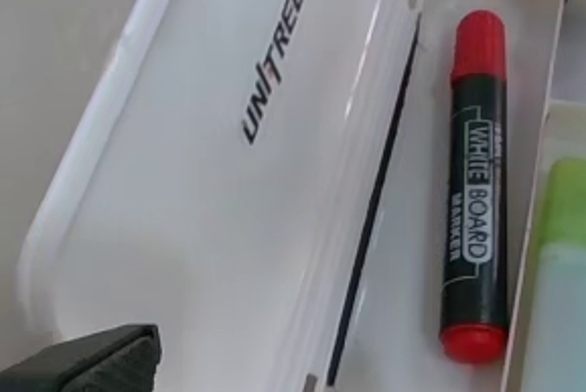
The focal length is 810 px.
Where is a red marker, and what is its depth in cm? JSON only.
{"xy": [473, 293], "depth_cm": 21.1}
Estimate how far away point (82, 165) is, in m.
0.142
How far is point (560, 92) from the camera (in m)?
0.257
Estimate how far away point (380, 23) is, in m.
0.259
